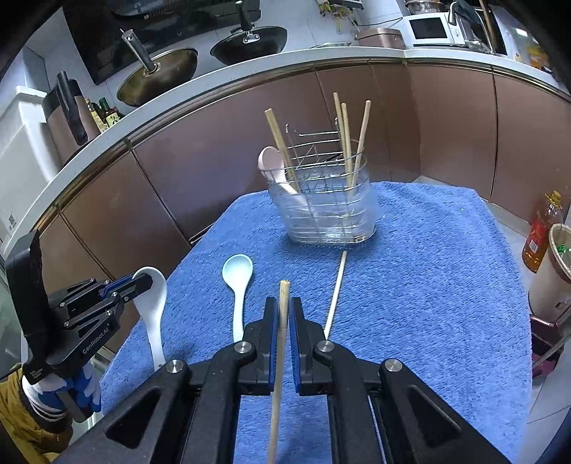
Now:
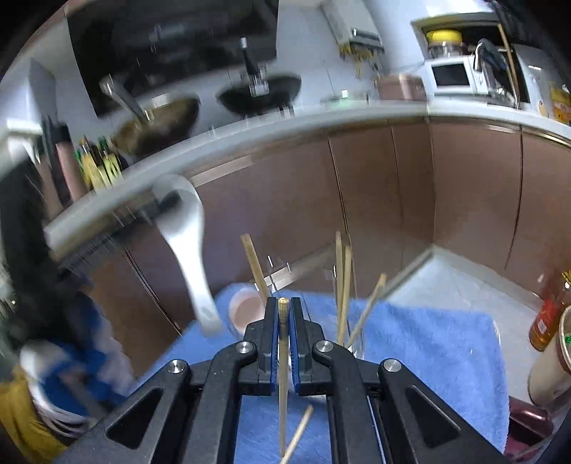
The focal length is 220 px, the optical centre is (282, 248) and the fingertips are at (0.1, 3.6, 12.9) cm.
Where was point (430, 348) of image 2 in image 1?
[425, 205]
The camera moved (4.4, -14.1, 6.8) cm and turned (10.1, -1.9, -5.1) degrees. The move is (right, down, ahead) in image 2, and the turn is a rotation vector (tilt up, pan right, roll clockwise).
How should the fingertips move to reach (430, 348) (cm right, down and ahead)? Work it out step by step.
In image 1: (425, 205)
Lens distortion: too large to triangulate
Depth by eye ≈ 24.2 cm
Right of the camera ≈ 21.5 cm
Down from the camera ≈ 14.5 cm
From the fingertips = (right, down, depth) − fingertips = (21.5, 14.5, 24.2) − (0.1, 3.6, 12.9) = (21.4, 10.9, 11.3) cm
Between the fingers? no
